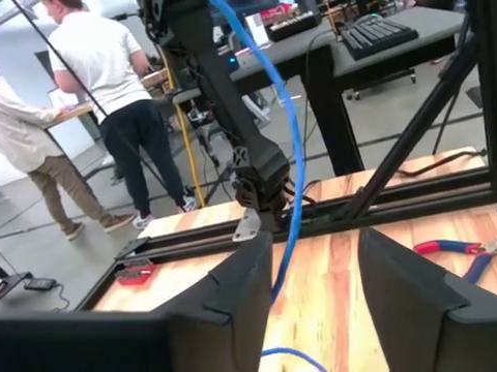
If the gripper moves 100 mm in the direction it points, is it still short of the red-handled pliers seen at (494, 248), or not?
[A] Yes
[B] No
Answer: [A] Yes
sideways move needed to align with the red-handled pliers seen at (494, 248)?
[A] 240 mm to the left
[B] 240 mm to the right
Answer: [B] 240 mm to the right
